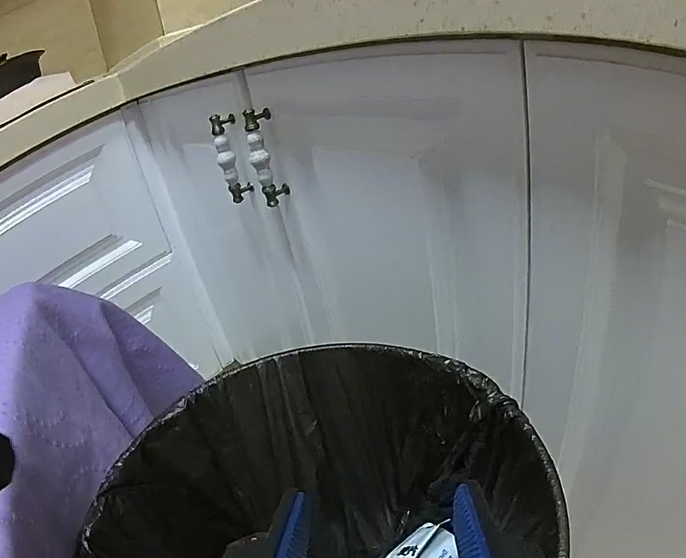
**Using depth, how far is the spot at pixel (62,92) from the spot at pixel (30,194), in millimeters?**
233 mm

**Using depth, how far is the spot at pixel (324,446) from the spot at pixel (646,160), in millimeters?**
288 mm

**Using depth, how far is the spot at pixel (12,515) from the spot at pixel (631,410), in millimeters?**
409 mm

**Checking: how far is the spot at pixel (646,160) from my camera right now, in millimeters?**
232 mm

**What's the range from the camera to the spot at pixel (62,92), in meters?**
0.792 m

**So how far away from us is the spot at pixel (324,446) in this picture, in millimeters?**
333 mm

